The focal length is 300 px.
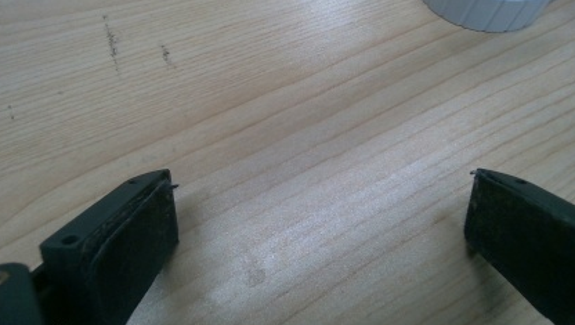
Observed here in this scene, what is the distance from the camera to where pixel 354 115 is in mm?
117

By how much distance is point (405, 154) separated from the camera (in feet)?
0.36

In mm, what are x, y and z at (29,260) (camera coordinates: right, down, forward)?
(-80, 31, 93)

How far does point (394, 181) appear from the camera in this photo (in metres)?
0.10

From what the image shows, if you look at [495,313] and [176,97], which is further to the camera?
[176,97]

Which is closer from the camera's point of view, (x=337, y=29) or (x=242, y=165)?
(x=242, y=165)

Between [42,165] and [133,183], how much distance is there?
5.8 centimetres

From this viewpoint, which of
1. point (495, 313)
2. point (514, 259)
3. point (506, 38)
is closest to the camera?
point (514, 259)

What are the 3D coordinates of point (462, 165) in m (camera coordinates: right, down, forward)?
(0.063, 0.001, 0.107)

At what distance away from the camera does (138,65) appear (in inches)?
5.10

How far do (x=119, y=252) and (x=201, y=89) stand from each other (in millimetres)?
78

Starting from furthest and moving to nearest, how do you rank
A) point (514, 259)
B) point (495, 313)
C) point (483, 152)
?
1. point (483, 152)
2. point (495, 313)
3. point (514, 259)

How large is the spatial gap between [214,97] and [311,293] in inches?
3.21

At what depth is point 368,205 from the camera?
0.10 metres

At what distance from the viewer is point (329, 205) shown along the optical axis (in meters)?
0.10

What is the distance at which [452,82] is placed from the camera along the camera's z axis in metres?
0.12

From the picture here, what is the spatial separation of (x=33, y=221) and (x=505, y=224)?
13.6 centimetres

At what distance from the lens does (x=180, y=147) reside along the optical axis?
0.364 feet

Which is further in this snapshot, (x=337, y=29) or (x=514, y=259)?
(x=337, y=29)

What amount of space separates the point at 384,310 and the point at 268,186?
5.2 cm

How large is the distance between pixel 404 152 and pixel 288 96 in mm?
50

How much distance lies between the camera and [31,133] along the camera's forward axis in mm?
114

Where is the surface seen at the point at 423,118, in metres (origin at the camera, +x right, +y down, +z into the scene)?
(0.053, -0.017, 0.116)
